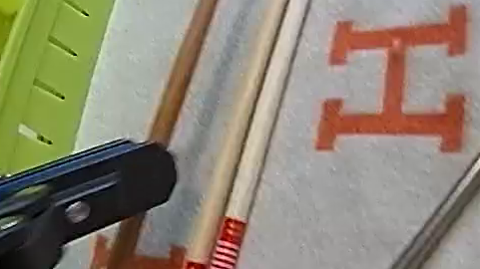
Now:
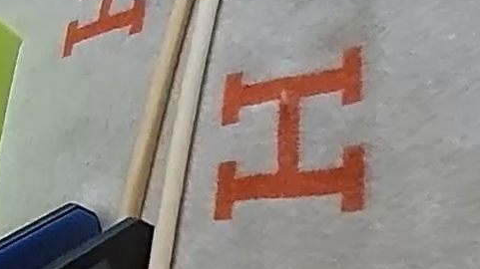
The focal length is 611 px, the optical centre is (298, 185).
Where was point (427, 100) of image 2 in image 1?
out of view
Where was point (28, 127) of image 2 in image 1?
[127, 53]
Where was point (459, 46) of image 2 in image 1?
out of view
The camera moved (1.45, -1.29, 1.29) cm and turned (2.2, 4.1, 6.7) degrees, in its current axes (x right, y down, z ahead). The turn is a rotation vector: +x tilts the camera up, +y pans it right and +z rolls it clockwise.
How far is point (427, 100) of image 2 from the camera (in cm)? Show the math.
Match in image 1: out of view, so can't triangulate
Depth by eye ≈ 14.4 cm
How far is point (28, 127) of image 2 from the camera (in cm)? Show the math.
Match in image 1: (127, 53)
Lens distortion: too large to triangulate
Depth by eye ≈ 22.9 cm
